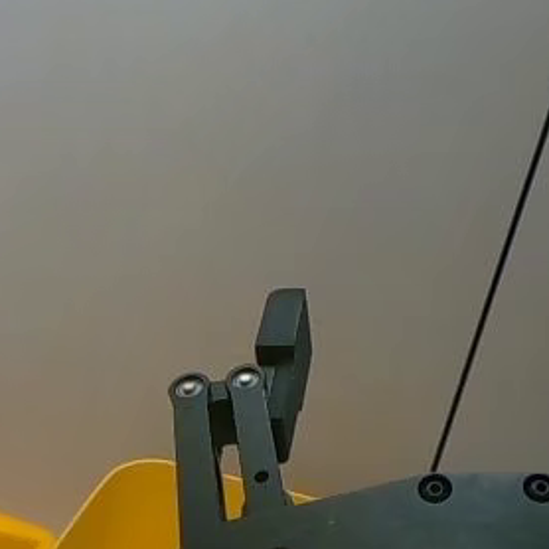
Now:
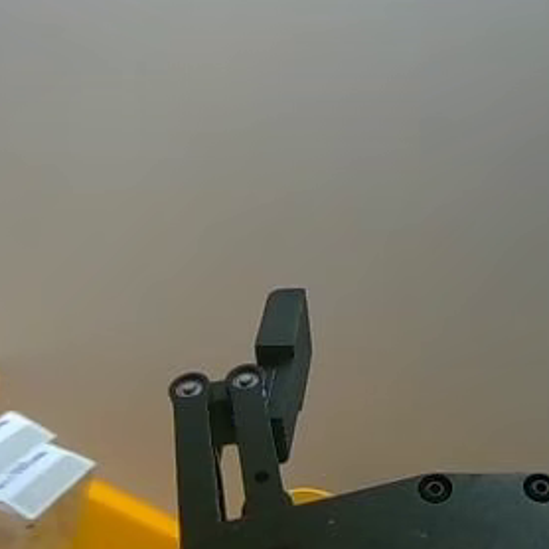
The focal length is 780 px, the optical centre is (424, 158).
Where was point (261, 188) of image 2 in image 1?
[60, 163]
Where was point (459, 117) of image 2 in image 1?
[256, 71]
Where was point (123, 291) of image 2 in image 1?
out of view
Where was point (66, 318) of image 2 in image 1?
out of view
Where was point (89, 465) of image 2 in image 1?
out of view
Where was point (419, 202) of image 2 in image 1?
[226, 160]
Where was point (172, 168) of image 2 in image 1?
out of view
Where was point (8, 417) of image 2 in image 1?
out of view
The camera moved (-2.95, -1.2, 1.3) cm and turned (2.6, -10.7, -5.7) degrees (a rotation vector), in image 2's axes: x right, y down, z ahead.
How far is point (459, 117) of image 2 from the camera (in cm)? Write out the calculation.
Match in image 1: (256, 71)
Lens distortion: small
Corrected for the turn = (256, 71) rotated by (-2.6, 10.7, 5.7) degrees = (412, 100)
Parallax in x = 412 - 459 = -47 px
Pixels from centre = 412 - 424 = -12 px
Depth = (focal length * move right - pixels from centre * move ahead) / parallax = (780 * (-2.95) - (-12) * 1.3) / (-47) = (-2301 - (-15.6)) / (-47) = -2285.4 / (-47) = 48.6 cm
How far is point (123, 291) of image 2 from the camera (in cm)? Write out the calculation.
Match in image 1: out of view, so can't triangulate
Estimated depth ~ 54.5 cm
